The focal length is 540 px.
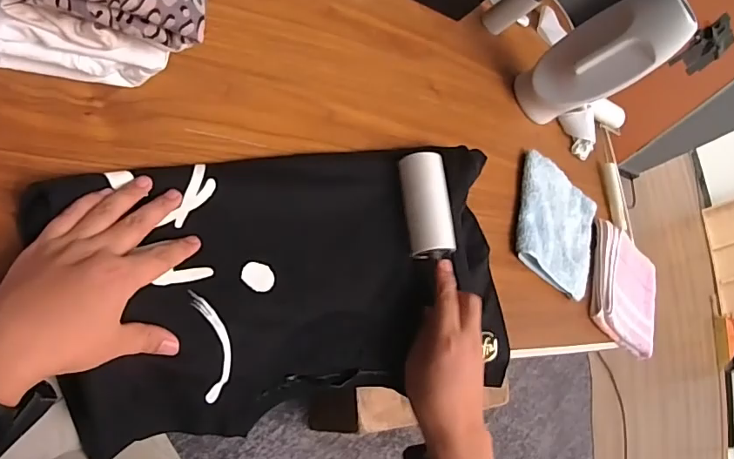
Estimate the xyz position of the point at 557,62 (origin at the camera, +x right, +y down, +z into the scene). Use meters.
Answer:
(0.291, -0.243, 0.738)

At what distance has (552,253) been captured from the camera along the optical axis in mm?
711

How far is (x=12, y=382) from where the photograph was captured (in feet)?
0.811

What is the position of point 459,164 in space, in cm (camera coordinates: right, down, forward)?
(10.5, -7.2, 58.9)

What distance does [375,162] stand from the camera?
0.559 m

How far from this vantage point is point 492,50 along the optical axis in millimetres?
817

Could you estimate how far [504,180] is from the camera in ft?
2.369

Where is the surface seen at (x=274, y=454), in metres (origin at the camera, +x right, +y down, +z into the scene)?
(-0.204, 0.533, 1.171)

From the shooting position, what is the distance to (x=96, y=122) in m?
0.403

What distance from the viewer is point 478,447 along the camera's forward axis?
1.513ft

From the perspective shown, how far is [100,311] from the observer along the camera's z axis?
0.996 ft

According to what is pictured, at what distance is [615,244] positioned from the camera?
0.829 meters

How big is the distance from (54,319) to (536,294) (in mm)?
583
